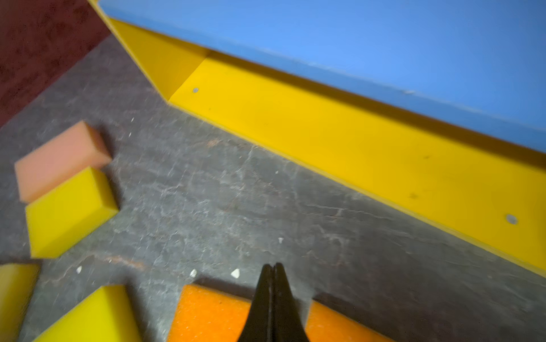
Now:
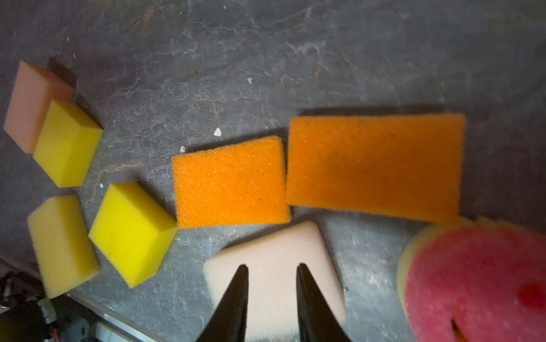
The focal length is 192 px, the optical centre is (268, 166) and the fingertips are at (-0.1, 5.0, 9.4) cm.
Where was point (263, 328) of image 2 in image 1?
out of view
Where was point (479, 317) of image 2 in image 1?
out of view
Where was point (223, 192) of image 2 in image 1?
out of view
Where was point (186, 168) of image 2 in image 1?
[194, 307]
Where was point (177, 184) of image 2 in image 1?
[176, 320]
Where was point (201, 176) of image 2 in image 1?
[206, 324]
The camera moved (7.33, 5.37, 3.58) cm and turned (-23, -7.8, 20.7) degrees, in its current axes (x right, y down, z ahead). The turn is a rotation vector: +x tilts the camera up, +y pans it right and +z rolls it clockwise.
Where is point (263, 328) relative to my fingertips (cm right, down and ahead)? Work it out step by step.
In image 1: out of view, so can't triangulate
Depth ≈ 15.8 cm
Right of the camera ≈ -0.4 cm
Down from the camera ≈ 12.5 cm
Offset = (right, down, depth) − fingertips = (-0.4, 12.5, 15.8) − (-0.1, 5.0, 9.4) = (-0.3, 7.5, 6.4) cm
Between the fingers? no
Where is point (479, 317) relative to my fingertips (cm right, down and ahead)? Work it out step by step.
In image 1: out of view, so can't triangulate
Depth ≈ 10.6 cm
Right of the camera ≈ 11.7 cm
Down from the camera ≈ 7.8 cm
Offset = (right, down, depth) − fingertips = (11.7, 7.8, 10.6) − (-0.1, 5.0, 9.4) = (11.8, 2.8, 1.2) cm
Between the fingers? no
